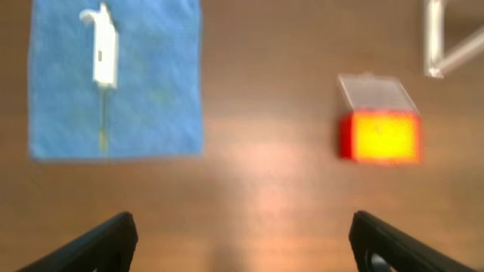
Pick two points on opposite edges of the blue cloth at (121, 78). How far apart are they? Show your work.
Actual size ≈ 30.3 cm
Endpoints: (28, 80), (199, 77)
Size in pixels = √((199 - 28)² + (80 - 77)²) = 171 px
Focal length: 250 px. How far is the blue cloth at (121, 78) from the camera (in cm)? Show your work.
Depth = focal length × actual size / size in pixels = 250 × 30.3 / 171 = 44.3 cm
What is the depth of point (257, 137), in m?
0.468
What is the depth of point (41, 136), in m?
0.425
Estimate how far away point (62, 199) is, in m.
0.421
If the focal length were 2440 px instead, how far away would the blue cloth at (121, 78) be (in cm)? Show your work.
Depth = focal length × actual size / size in pixels = 2440 × 30.3 / 171 = 432.4 cm
